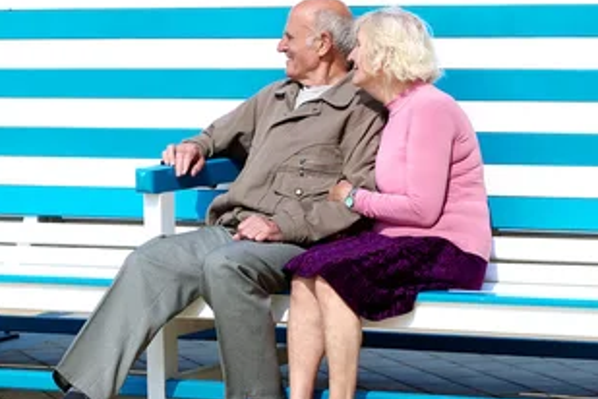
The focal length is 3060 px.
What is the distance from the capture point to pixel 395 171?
8217 mm

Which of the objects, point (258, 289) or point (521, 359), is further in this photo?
point (521, 359)

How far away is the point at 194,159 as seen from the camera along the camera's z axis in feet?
28.7

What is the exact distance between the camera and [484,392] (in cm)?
945

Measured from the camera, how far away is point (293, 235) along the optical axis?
8311mm

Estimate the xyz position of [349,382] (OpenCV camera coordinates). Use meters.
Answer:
(0.13, 0.48, 8.05)

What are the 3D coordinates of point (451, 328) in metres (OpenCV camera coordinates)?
(0.40, 0.33, 7.92)

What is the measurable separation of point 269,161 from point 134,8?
1.09m

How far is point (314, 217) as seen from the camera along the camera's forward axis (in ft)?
27.3

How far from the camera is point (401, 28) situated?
27.2ft

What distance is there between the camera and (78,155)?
9579 mm

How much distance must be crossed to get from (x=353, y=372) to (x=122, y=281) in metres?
0.70

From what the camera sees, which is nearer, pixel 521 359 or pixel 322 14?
pixel 322 14

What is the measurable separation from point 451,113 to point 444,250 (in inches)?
14.6

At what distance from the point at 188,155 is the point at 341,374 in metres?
0.99

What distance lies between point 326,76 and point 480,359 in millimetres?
1923

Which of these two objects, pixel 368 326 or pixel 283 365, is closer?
pixel 368 326

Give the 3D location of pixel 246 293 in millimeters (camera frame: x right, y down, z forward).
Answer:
(-140, 251, 8176)

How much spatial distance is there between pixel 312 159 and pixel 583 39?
0.83 metres

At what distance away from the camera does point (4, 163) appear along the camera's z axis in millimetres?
9745

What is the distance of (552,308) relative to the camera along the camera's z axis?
307 inches
